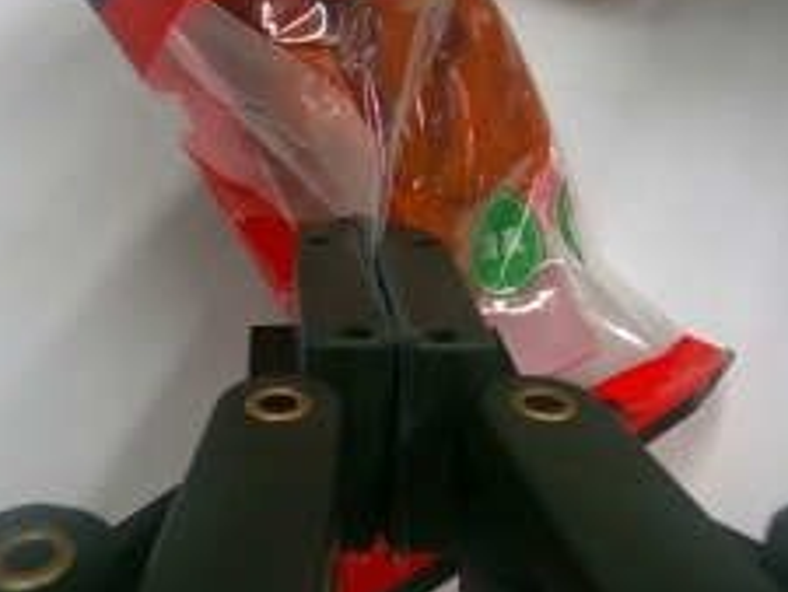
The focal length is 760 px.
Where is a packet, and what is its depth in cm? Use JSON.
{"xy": [295, 8], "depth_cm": 10.1}
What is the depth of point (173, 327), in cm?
14.4
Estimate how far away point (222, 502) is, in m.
0.064
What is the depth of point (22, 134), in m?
0.163
